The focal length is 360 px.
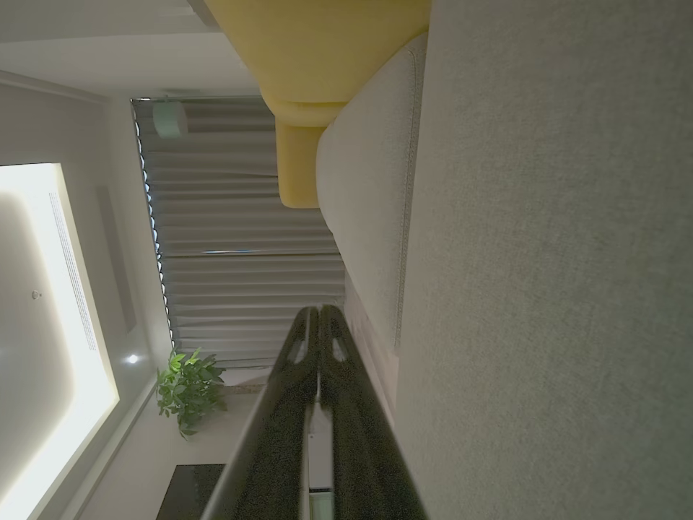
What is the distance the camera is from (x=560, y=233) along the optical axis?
0.563ft

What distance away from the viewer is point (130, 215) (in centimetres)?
352.3

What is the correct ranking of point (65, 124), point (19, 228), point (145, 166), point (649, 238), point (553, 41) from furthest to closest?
point (145, 166) → point (65, 124) → point (19, 228) → point (553, 41) → point (649, 238)

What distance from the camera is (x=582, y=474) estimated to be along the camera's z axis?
154 millimetres

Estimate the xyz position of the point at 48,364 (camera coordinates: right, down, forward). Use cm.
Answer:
(-240.2, 83.2, 257.1)

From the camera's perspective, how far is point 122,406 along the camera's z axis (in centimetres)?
331.2

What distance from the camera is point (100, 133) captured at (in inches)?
125.39

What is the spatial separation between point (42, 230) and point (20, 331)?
31.18 inches

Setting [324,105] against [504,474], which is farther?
[324,105]

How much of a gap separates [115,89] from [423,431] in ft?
11.589

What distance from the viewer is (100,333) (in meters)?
3.029

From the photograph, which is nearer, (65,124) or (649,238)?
(649,238)

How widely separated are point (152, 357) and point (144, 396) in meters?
0.513

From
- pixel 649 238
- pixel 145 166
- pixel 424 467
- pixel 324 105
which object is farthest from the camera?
pixel 145 166

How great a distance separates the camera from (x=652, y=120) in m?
0.132

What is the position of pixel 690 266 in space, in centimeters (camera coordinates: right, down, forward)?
(11.0, 0.2, 11.9)

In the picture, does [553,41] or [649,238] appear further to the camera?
[553,41]

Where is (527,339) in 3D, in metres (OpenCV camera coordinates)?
(0.095, 0.042, 0.191)

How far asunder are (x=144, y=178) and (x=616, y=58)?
400.8cm

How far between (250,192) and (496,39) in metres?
3.646

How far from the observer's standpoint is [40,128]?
241.8cm

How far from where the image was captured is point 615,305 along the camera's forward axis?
0.143m

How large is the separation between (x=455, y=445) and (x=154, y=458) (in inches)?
137.96
